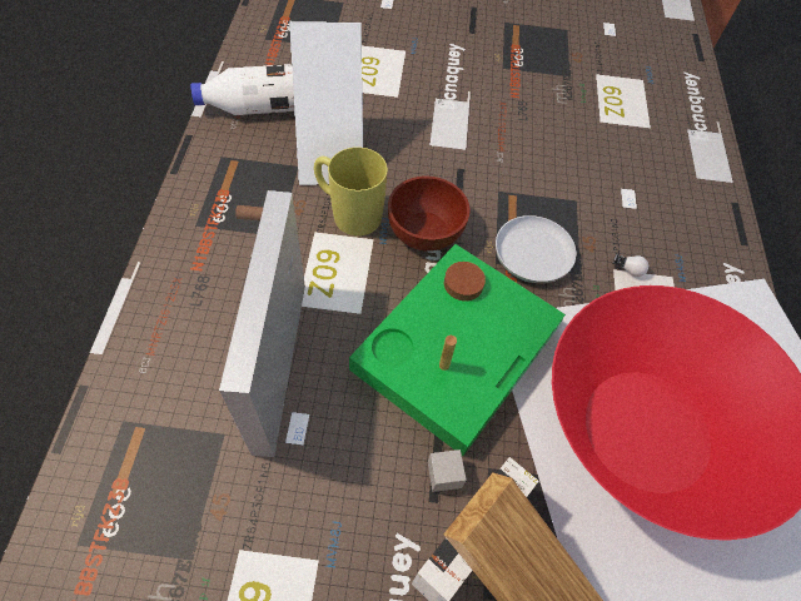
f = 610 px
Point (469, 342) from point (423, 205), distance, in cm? 22.1
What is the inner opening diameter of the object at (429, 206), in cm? 9.4
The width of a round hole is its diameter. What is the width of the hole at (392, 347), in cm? 4.6
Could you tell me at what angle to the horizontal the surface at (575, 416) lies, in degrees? 54
